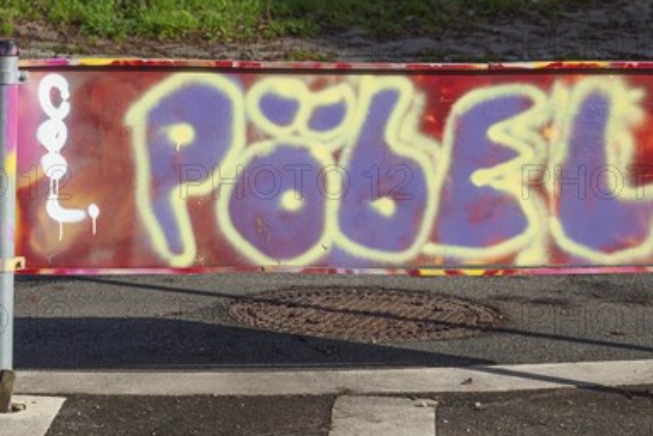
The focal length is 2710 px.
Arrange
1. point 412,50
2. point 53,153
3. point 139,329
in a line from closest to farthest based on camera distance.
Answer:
point 53,153
point 139,329
point 412,50

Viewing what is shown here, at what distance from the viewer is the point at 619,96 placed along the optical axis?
952 centimetres

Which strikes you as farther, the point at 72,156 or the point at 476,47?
the point at 476,47

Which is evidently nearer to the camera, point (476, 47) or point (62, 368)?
point (62, 368)

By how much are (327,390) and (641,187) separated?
135 cm

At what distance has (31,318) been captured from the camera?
37.2 feet

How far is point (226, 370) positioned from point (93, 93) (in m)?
1.36

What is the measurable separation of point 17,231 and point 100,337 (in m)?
1.50

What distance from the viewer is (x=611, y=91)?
9.51 metres

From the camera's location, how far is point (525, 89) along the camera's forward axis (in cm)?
952

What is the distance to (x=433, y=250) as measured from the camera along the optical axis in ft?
31.7

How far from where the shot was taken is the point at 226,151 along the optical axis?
9.48 m

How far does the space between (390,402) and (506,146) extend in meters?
1.00

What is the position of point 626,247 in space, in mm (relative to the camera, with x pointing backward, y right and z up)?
(-9668, 1070, -104)

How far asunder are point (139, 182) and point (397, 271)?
38.3 inches

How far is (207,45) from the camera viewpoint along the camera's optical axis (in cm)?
2191

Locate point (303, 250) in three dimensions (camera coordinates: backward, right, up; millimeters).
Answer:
(-9606, -82, -115)

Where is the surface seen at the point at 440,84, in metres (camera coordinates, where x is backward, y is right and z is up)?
(-9.49, 0.40, 0.47)

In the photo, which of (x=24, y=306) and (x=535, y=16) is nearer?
(x=24, y=306)

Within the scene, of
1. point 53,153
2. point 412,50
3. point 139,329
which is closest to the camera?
point 53,153

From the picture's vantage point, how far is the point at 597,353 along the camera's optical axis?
1070 centimetres

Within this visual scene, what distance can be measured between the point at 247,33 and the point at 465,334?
38.1 feet

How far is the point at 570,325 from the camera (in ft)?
37.2
